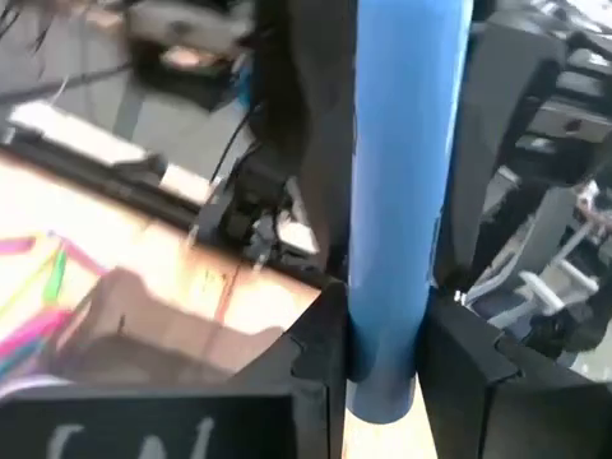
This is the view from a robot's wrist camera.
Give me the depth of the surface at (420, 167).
approx. 68 mm
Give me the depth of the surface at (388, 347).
approx. 83 mm
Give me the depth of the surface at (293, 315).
approx. 600 mm
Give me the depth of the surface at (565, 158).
approx. 164 mm
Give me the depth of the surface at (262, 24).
approx. 127 mm
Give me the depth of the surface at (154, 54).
approx. 155 mm
